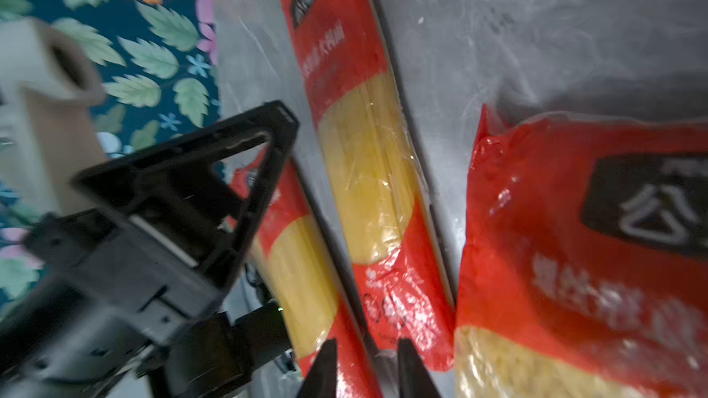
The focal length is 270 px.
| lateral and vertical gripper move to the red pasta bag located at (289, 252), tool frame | Left by 2.8 inches / down by 3.0 inches. |
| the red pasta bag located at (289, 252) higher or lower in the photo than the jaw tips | Higher. |
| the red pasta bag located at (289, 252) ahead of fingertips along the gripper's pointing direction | 6.1 inches. |
